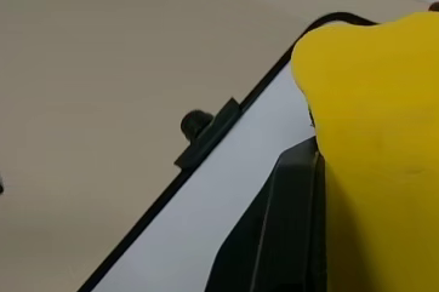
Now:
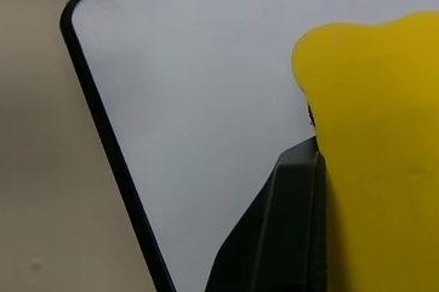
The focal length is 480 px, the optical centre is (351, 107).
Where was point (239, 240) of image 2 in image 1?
on the gripper
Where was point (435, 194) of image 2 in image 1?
moved
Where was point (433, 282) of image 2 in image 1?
moved
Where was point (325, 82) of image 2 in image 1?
moved
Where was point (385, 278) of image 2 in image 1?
moved
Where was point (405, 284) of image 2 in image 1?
moved
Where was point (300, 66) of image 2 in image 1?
moved
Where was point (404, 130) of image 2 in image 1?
moved
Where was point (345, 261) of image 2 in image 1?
moved
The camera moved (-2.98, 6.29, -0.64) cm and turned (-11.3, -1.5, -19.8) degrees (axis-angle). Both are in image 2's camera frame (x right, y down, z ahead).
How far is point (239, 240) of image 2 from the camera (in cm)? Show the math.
In image 1: it moves with the camera, so can't triangulate
Estimated depth: about 7.0 cm
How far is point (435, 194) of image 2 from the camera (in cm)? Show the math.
In image 1: it moved, so can't triangulate
Estimated depth: about 8.3 cm
